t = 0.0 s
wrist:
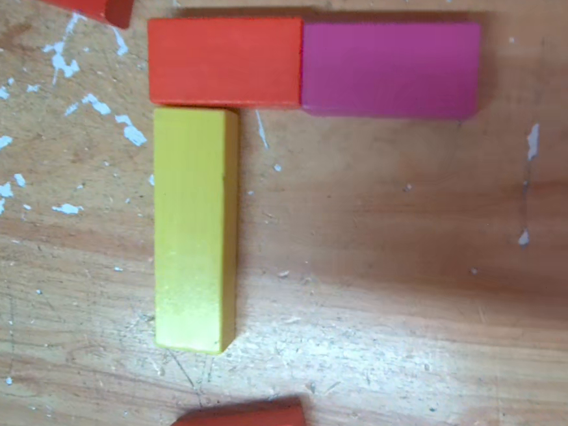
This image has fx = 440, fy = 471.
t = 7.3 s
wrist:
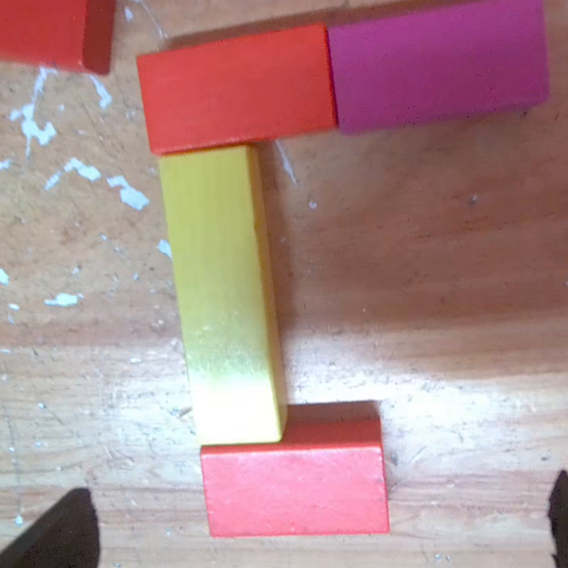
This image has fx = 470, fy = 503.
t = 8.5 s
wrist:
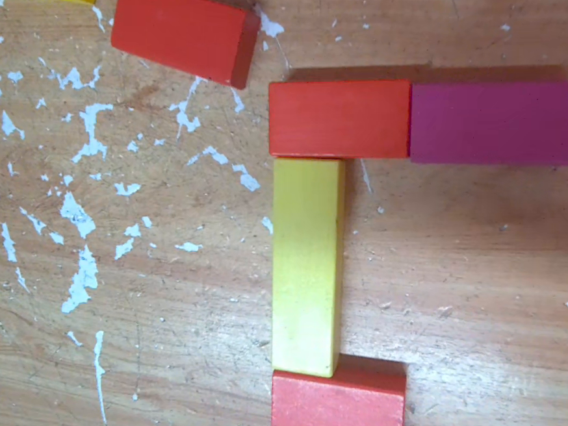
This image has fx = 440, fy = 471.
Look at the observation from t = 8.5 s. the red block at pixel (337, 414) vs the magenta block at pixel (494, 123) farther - the red block
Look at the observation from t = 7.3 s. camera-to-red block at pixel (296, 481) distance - 152 millimeters
